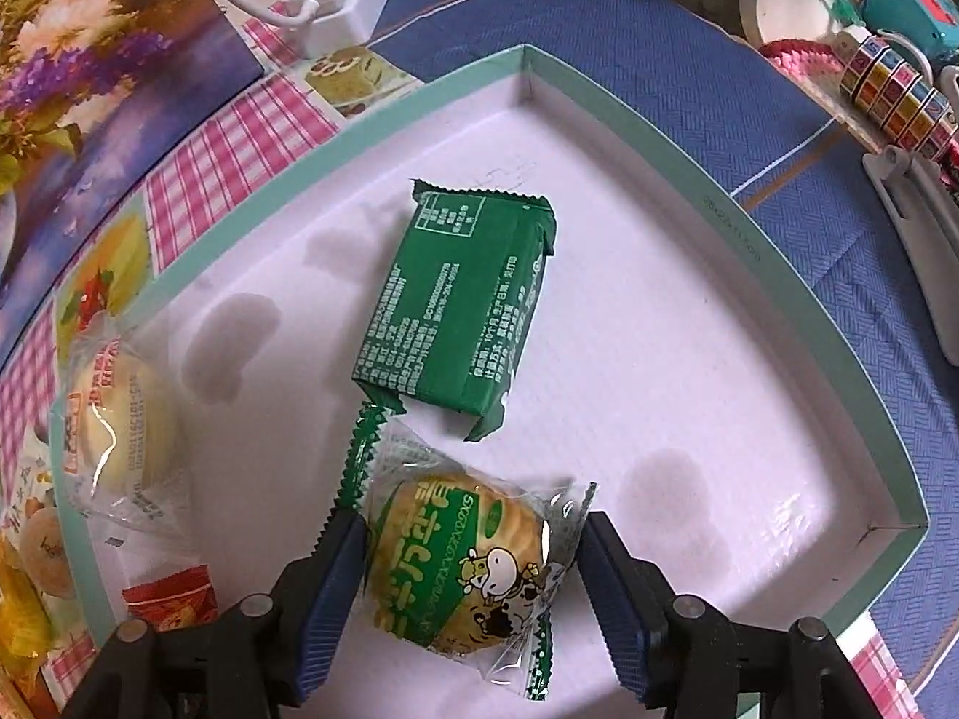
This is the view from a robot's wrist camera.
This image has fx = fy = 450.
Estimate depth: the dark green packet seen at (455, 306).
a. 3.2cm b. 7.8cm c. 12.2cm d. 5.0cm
c.
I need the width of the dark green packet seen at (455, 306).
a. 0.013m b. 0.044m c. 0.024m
b.
